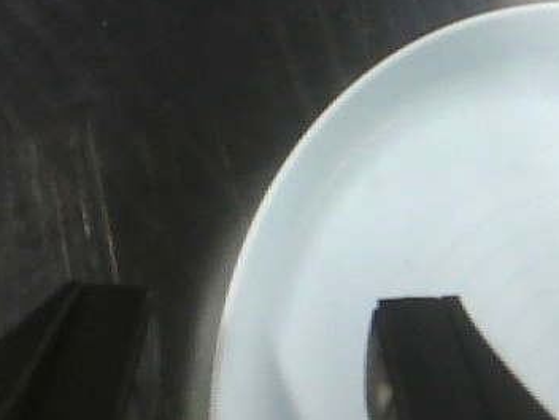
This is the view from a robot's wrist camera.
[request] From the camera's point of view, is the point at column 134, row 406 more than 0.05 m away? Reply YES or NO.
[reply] YES
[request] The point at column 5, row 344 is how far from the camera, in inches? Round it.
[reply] 4 in or so.
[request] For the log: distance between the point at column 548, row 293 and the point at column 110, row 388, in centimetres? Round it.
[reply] Around 13 cm.
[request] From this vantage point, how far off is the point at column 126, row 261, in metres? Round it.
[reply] It's 0.17 m away.
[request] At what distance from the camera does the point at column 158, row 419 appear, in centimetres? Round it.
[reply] That's 16 cm.
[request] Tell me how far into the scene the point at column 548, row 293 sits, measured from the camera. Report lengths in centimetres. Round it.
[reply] Somewhere near 19 cm.
